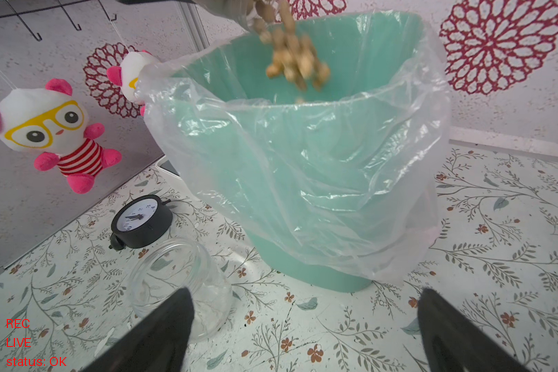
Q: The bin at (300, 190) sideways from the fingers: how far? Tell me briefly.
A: Roughly 0.5 centimeters to the left.
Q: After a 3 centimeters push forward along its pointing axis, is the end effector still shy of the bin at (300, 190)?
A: yes
